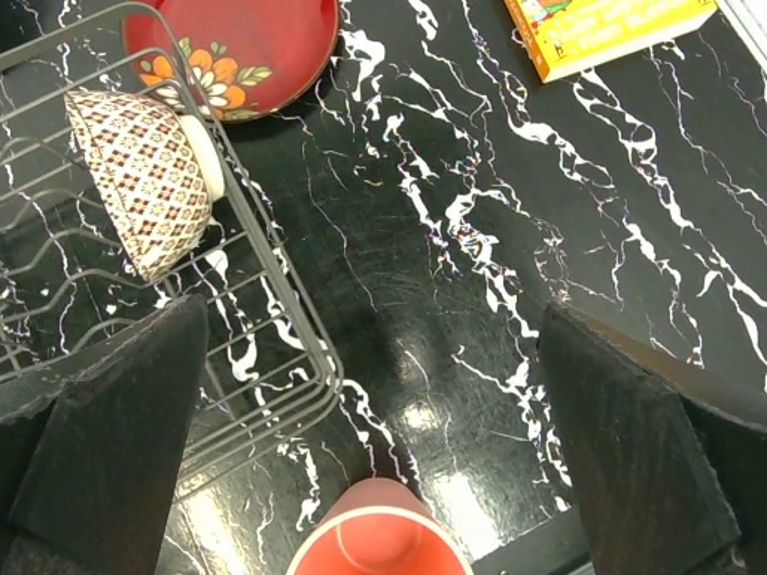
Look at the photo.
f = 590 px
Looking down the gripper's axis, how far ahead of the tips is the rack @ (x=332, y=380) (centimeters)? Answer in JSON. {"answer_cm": 9.7}
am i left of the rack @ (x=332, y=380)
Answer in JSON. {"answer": false}
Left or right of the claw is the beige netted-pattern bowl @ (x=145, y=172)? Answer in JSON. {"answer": "left"}
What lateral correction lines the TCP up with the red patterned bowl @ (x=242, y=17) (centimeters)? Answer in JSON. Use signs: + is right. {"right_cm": -9.5}
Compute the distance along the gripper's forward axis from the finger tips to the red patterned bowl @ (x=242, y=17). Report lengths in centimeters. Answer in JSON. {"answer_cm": 32.5}
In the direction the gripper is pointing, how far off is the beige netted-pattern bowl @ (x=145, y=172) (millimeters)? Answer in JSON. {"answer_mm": 134}
